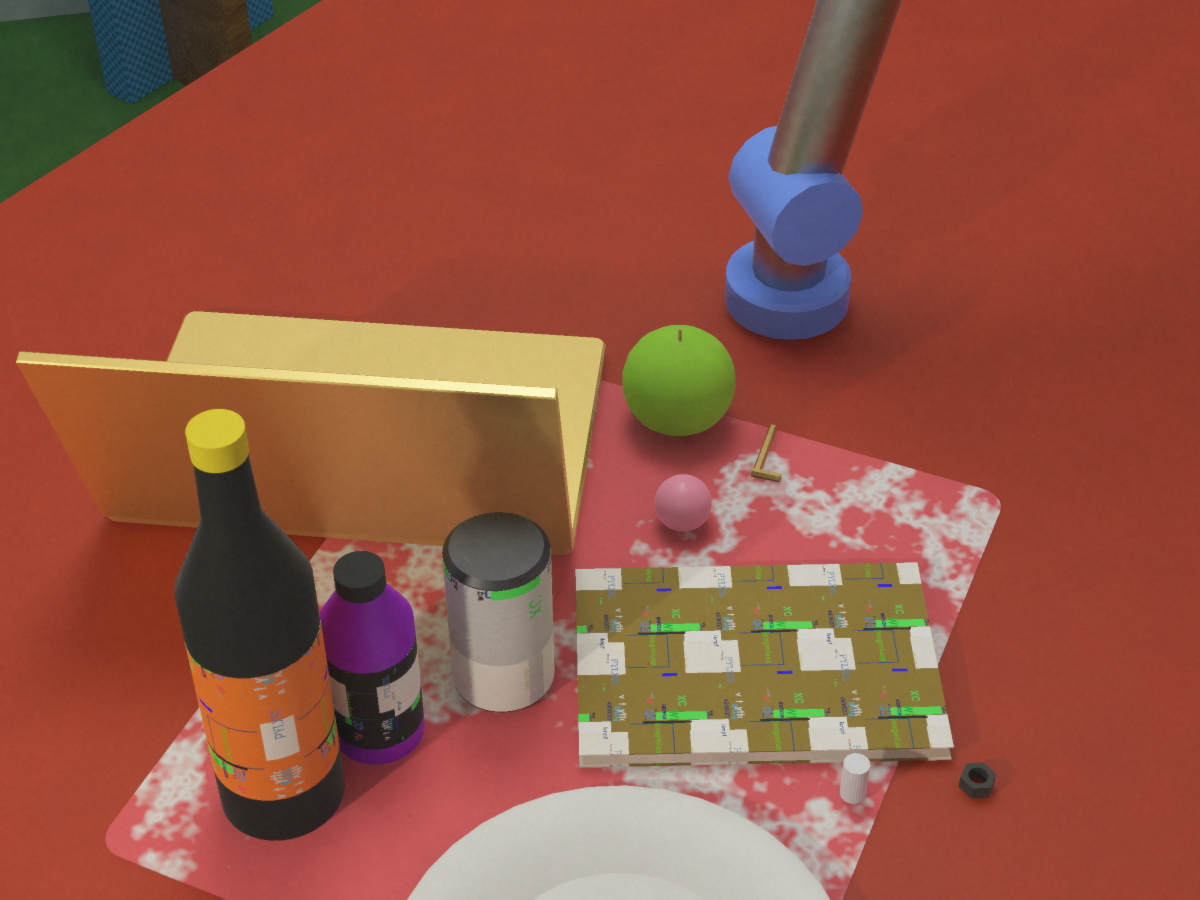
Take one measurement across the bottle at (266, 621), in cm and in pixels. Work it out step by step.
Physical span ≈ 7.4 cm
Edge pixels: (183, 635), (319, 613)
Span in pixels = √((319 − 183)² + (635 − 613)²) = 138 px
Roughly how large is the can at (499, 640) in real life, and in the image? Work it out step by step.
Physical span ≈ 13.1 cm
Edge pixels: (494, 512), (503, 711)
Span in pixels = √((503 − 494)² + (711 − 512)²) = 199 px
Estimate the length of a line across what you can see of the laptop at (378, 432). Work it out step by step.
Physical span ≈ 38.7 cm
Edge pixels: (43, 410), (589, 447)
Span in pixels = √((589 − 43)² + (447 − 410)²) = 547 px
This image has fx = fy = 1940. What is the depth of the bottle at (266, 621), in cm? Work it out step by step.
Distance = focal length × physical span ÷ span in pixels = 1940 × 7.4 ÷ 138 = 104.0 cm
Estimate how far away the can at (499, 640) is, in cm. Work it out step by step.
Distance = focal length × physical span ÷ span in pixels = 1940 × 13.1 ÷ 199 = 127.7 cm
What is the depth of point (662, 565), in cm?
133.1
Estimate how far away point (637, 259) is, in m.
1.58
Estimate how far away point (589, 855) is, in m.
1.15
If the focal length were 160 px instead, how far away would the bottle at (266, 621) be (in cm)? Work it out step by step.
Distance = focal length × physical span ÷ span in pixels = 160 × 7.4 ÷ 138 = 8.6 cm
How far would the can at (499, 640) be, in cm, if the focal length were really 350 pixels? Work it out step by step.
Distance = focal length × physical span ÷ span in pixels = 350 × 13.1 ÷ 199 = 23.0 cm
